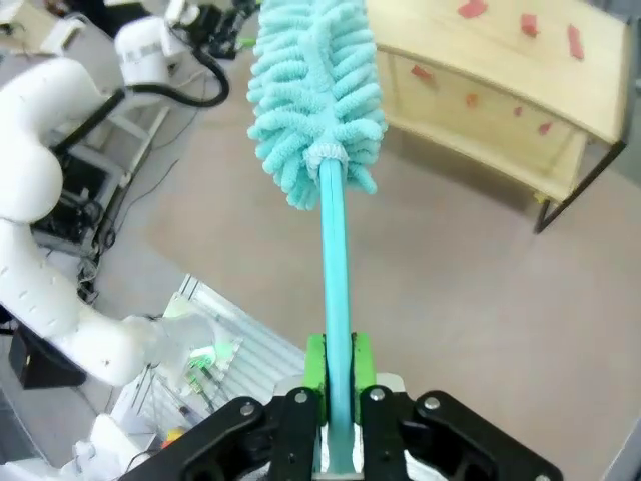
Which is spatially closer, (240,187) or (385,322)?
(385,322)

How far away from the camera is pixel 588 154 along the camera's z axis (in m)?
0.553

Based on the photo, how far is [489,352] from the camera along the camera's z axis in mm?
562

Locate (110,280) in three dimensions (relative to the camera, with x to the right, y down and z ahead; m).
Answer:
(-1.295, 0.199, 1.996)

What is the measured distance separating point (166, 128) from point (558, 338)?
2295 millimetres

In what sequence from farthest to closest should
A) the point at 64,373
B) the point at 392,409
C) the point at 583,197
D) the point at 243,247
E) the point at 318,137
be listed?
the point at 64,373 → the point at 243,247 → the point at 583,197 → the point at 318,137 → the point at 392,409

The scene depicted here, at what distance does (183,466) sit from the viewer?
7.6 cm

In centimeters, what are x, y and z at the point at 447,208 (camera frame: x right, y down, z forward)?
(23.5, -7.2, 63.0)

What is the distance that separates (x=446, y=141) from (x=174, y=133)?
199.1 cm

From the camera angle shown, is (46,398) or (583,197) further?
(46,398)

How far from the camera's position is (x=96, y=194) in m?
1.939

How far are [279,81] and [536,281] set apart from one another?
0.585 metres

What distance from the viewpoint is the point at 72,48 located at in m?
1.290

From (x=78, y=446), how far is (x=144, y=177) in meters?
1.676

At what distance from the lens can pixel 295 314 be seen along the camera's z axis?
67.9 cm

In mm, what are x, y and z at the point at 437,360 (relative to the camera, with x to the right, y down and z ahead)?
(207, 195, 587)

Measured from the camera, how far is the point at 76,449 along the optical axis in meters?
0.816

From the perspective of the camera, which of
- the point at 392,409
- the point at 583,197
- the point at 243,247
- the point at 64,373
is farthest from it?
the point at 64,373

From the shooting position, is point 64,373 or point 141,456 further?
point 64,373

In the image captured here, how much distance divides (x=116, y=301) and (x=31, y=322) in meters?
1.740

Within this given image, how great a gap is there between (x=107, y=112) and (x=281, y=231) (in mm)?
405

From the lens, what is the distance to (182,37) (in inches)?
22.01

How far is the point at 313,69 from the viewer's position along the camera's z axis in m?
0.146
